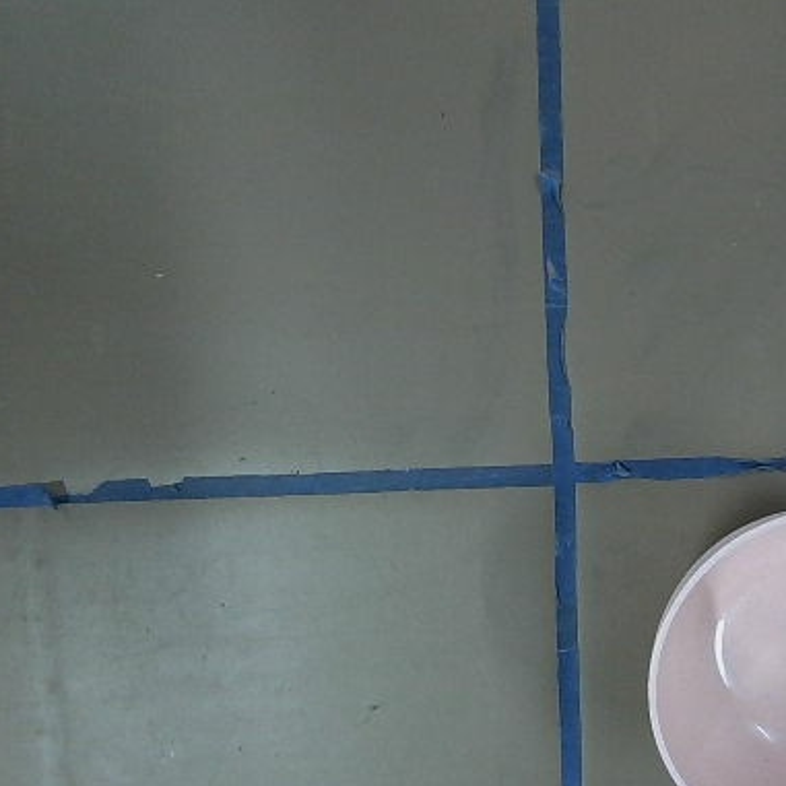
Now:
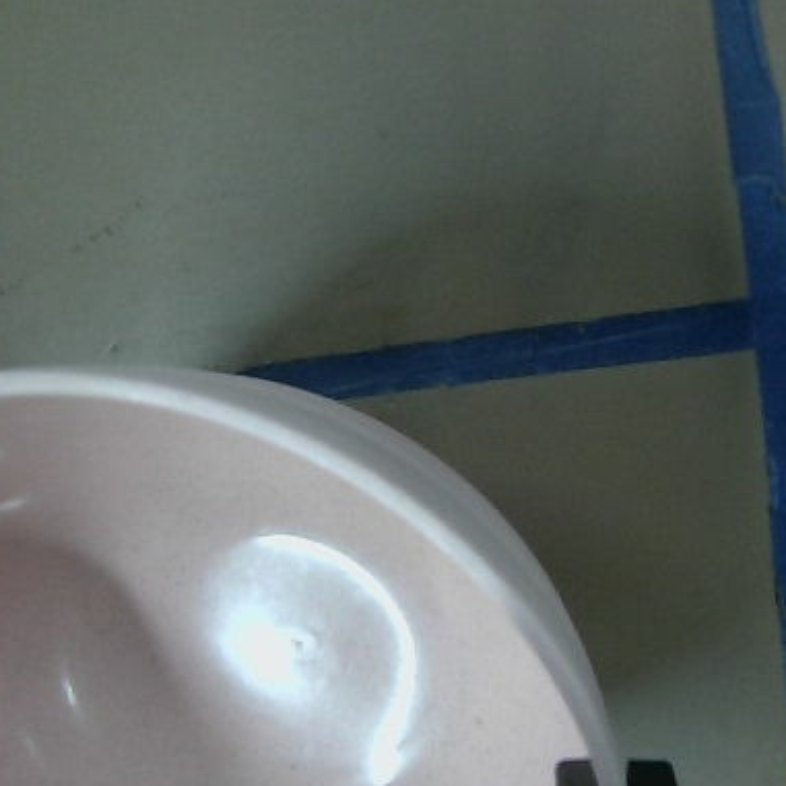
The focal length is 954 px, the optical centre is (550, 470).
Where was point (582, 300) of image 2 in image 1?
[482, 457]
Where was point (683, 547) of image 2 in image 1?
[515, 572]
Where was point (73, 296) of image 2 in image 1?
[226, 430]
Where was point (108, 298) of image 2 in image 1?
[246, 433]
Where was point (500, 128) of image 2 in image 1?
[454, 383]
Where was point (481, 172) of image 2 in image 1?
[444, 399]
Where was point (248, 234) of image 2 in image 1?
[328, 412]
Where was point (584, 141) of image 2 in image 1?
[490, 393]
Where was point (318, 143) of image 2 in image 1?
[370, 378]
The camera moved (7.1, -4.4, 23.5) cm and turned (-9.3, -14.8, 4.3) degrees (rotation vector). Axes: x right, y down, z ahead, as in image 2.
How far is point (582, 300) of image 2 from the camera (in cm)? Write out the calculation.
Same point in image 1: (482, 457)
Lens distortion: small
With the camera's turn undone = (482, 457) rotated by (9.3, 14.8, -4.3) degrees = (725, 294)
Shift in x = 725 - 582 = 143 px
Pixels from centre = 725 - 550 = 175 px
Depth = (focal length * move right - pixels from centre * move ahead) / shift = (954 * 7.1 - 175 * 23.5) / 143 = (6773.4 - 4112.5) / 143 = 2660.9 / 143 = 18.6 cm
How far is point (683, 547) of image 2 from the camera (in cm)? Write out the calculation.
Same point in image 1: (515, 572)
Lens distortion: small
With the camera's turn undone = (515, 572) rotated by (9.3, 14.8, -4.3) degrees = (767, 410)
Shift in y = 410 - 547 = -137 px
Pixels from centre = 410 - 470 = -60 px
Depth = (focal length * move down - pixels from centre * move ahead) / shift = (954 * (-4.4) - (-60) * 23.5) / (-137) = (-4197.6 - (-1410)) / (-137) = -2787.6 / (-137) = 20.3 cm
